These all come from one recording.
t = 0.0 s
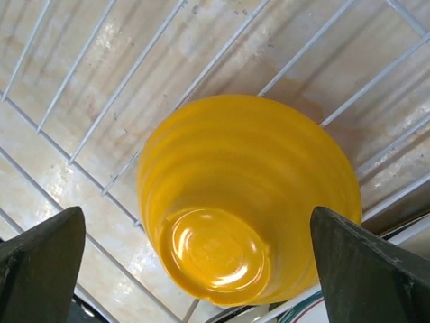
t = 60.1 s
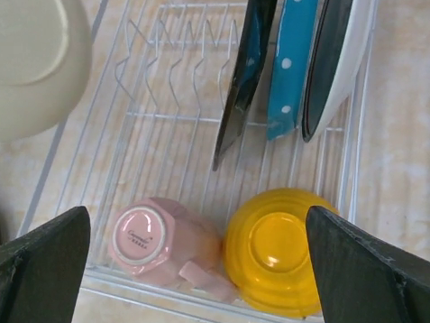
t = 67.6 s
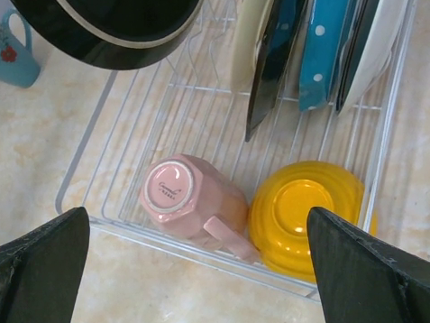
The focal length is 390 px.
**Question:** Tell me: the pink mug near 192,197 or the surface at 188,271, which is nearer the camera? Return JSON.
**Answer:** {"value": "pink mug near 192,197"}

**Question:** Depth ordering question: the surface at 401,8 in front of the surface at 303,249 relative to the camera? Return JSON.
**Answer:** {"value": true}

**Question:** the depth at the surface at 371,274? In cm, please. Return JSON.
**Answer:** {"value_cm": 9.4}

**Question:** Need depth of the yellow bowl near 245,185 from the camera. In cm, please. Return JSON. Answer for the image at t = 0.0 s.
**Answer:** {"value_cm": 16.9}

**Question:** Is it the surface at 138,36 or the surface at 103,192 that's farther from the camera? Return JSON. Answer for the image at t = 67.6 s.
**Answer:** {"value": "surface at 103,192"}

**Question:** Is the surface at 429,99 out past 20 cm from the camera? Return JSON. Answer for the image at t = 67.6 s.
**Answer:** {"value": true}

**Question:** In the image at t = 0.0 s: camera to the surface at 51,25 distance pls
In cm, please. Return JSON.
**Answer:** {"value_cm": 24.6}

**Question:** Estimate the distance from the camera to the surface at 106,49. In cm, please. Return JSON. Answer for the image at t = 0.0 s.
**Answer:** {"value_cm": 24.0}

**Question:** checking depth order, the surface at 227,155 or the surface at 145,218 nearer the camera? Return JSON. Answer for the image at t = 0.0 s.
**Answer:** {"value": "surface at 227,155"}

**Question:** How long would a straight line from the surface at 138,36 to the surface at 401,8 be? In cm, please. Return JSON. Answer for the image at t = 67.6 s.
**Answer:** {"value_cm": 20.5}

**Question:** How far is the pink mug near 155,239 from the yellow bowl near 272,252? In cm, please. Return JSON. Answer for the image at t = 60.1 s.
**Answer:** {"value_cm": 10.6}

